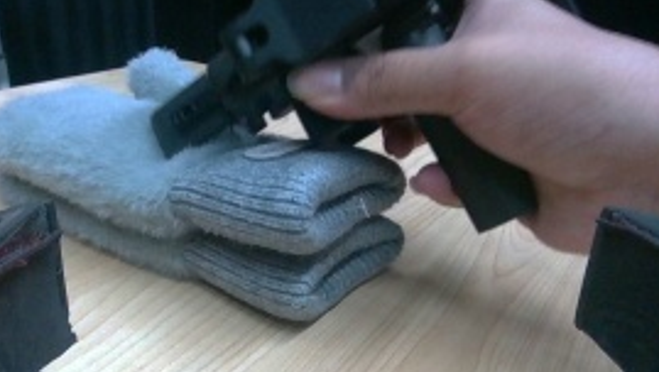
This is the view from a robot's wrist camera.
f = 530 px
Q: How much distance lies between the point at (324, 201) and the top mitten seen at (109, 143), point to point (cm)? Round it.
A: About 11 cm.
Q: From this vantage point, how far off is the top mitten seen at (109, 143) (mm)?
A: About 230 mm.
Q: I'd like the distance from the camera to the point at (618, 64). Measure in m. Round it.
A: About 0.17 m.
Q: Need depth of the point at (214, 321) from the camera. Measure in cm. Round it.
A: About 20 cm.
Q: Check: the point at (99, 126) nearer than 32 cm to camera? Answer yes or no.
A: Yes.
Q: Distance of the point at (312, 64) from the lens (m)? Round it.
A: About 0.19 m.
